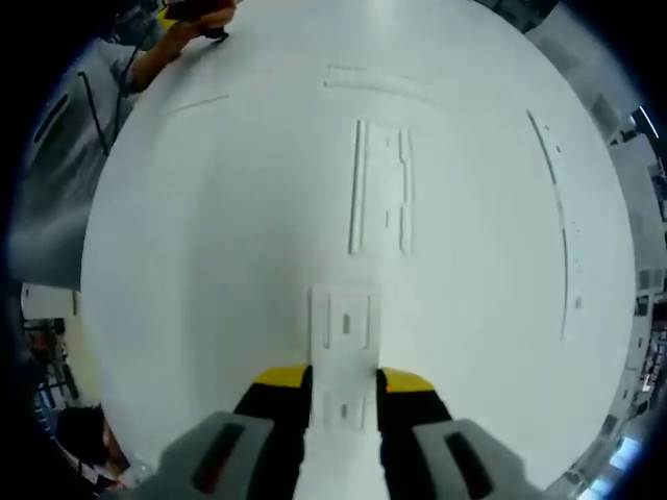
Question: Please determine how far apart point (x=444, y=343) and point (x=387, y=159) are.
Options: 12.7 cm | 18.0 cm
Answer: 12.7 cm

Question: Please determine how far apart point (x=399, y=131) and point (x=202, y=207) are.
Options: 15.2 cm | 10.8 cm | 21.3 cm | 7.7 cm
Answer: 15.2 cm

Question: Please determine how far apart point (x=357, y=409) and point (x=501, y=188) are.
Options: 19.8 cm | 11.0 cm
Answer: 19.8 cm

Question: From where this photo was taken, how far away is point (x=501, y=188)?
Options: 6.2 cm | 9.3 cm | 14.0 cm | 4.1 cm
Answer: 14.0 cm

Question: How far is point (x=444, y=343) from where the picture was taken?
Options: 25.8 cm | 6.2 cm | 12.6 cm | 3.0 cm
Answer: 12.6 cm

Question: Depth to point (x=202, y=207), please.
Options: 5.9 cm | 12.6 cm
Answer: 12.6 cm

